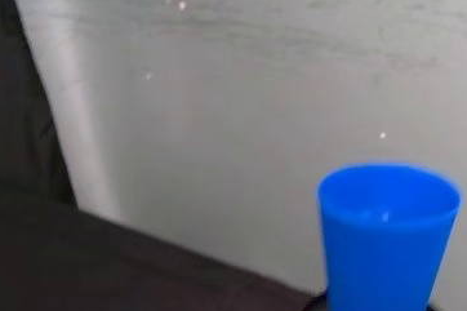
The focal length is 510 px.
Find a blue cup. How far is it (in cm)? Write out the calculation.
Position in the image: (381, 240)
Endpoints: (323, 229), (438, 266)
Apparent size = √((438 − 323)² + (266 − 229)²) = 121 px
True size ≈ 5.2 cm
Depth = focal length × true size ÷ apparent size = 510 × 5.2 ÷ 121 = 21.9 cm
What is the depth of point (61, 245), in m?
0.511
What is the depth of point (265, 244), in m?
0.869
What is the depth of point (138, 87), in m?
0.846
